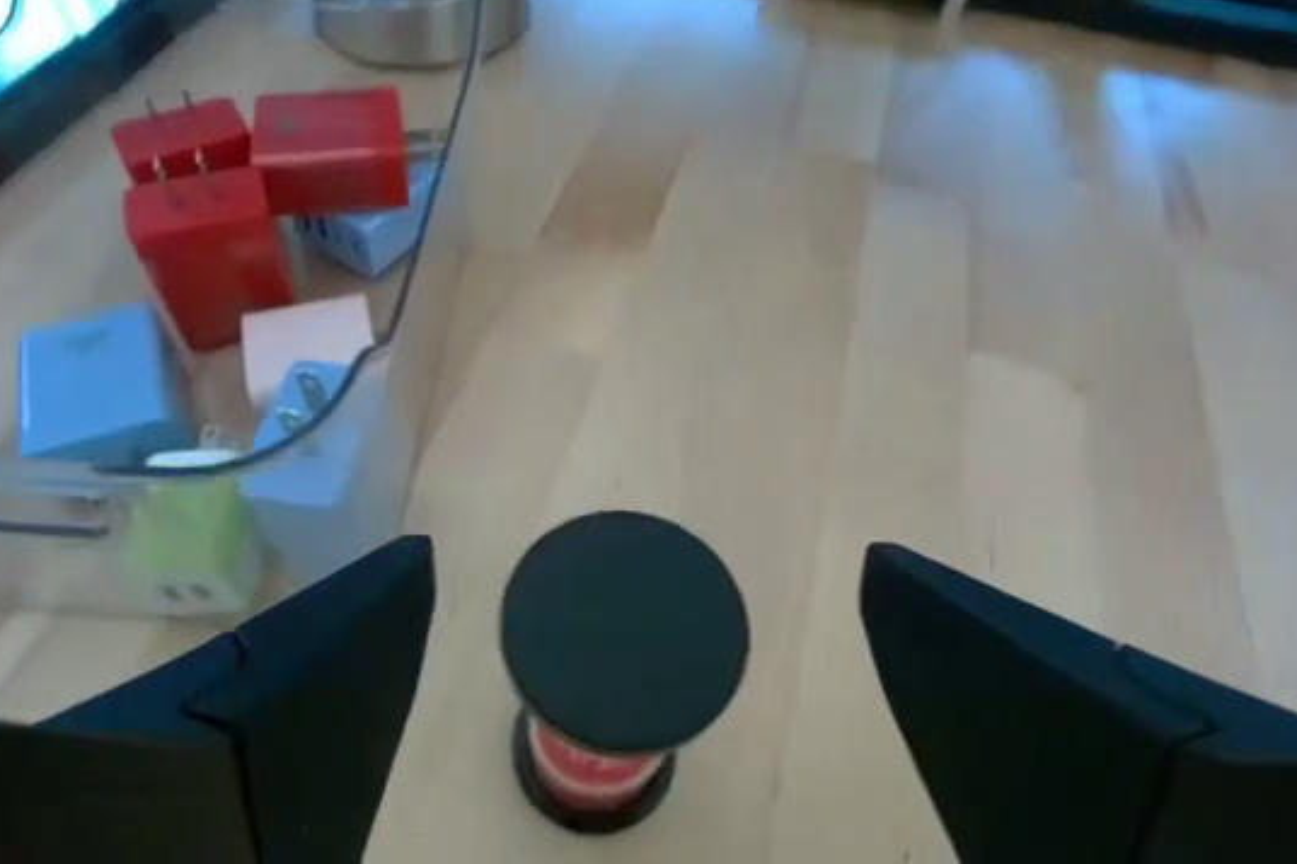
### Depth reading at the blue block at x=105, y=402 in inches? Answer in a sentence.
The blue block at x=105, y=402 sits 9.8 inches from the camera.

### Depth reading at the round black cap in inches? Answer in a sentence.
The round black cap sits 5.6 inches from the camera.

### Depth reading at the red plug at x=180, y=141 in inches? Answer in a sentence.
The red plug at x=180, y=141 sits 11.1 inches from the camera.

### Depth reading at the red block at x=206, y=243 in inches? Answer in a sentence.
The red block at x=206, y=243 sits 10.4 inches from the camera.

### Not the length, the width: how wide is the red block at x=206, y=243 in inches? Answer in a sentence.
The breadth of the red block at x=206, y=243 is about 1.8 inches.

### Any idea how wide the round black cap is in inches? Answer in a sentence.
From the image, the width of the round black cap is estimated at 1.8 inches.

